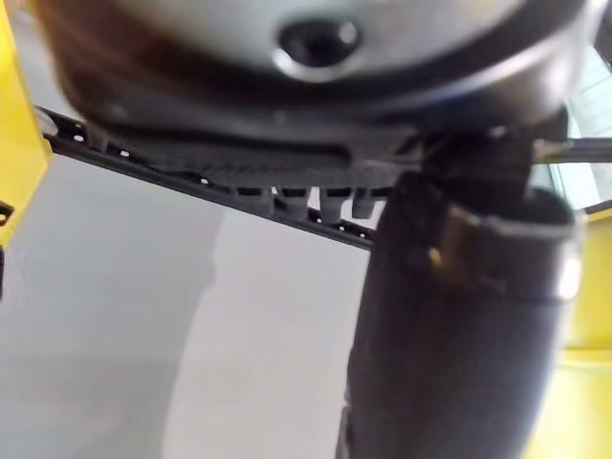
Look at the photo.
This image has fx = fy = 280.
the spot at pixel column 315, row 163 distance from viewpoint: 0.061m
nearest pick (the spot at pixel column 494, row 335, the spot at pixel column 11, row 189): The spot at pixel column 494, row 335
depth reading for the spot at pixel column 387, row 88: 0.046m
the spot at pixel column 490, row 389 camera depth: 0.044m
